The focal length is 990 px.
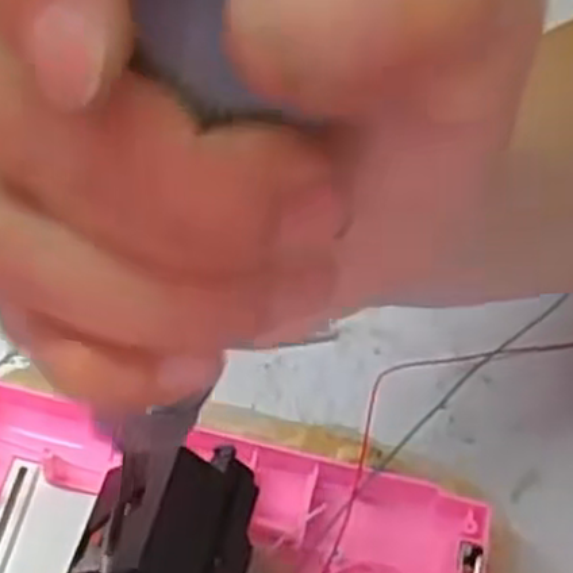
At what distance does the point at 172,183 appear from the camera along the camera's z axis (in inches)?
4.91

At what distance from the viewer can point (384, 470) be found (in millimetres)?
304

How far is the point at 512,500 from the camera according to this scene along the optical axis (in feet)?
1.163

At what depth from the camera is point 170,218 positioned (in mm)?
126

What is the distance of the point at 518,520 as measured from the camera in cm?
35.0

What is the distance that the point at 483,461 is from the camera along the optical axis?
36.2 cm

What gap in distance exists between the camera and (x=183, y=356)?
0.143 metres
